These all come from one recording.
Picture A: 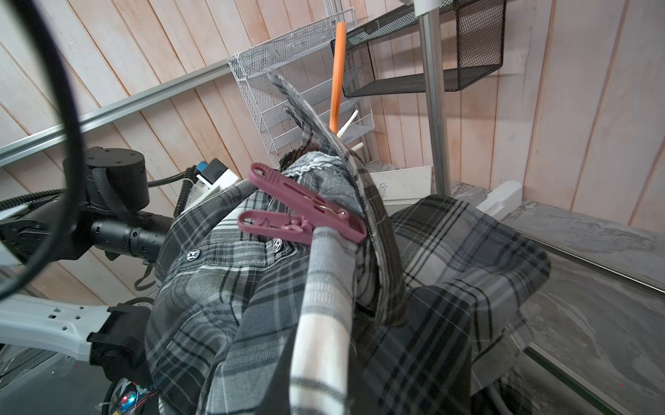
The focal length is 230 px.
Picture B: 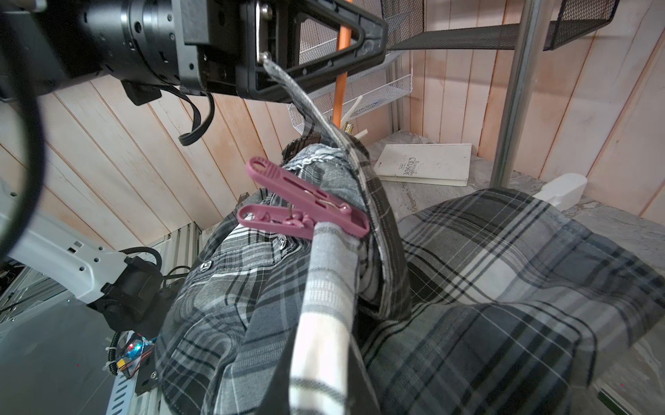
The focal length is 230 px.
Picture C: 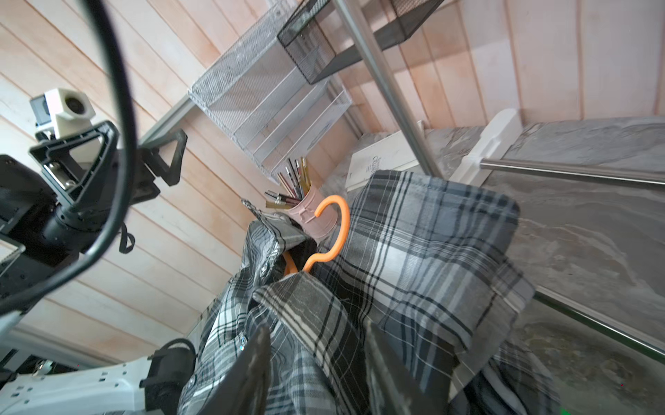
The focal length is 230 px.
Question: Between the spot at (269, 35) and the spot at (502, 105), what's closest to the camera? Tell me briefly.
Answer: The spot at (502, 105), I think.

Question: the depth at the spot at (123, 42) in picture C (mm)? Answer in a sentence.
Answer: I'd estimate 560 mm.

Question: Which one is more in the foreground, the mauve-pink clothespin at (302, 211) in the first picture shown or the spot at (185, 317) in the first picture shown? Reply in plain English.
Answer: Looks like the mauve-pink clothespin at (302, 211) in the first picture shown.

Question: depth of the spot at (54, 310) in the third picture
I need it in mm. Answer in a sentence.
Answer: The spot at (54, 310) in the third picture sits about 601 mm away.

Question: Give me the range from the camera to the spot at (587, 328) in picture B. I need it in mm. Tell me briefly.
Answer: Around 132 mm.

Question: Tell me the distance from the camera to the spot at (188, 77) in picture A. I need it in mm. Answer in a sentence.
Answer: It's 577 mm away.

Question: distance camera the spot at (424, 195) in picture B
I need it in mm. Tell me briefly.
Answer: Around 528 mm.

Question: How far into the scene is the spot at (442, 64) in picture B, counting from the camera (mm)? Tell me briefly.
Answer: Around 609 mm.

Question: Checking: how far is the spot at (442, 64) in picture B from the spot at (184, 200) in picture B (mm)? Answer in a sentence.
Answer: It's about 789 mm.

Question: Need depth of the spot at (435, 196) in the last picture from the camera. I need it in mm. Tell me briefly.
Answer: 209 mm, roughly.

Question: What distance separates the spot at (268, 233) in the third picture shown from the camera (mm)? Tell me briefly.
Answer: 249 mm from the camera.

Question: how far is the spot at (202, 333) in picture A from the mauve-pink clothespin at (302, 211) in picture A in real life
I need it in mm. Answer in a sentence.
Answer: That's roughly 136 mm.

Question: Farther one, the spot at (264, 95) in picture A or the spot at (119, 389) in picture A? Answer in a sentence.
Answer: The spot at (264, 95) in picture A is more distant.

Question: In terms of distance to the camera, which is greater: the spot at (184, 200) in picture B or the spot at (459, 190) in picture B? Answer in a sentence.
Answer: I think the spot at (184, 200) in picture B.

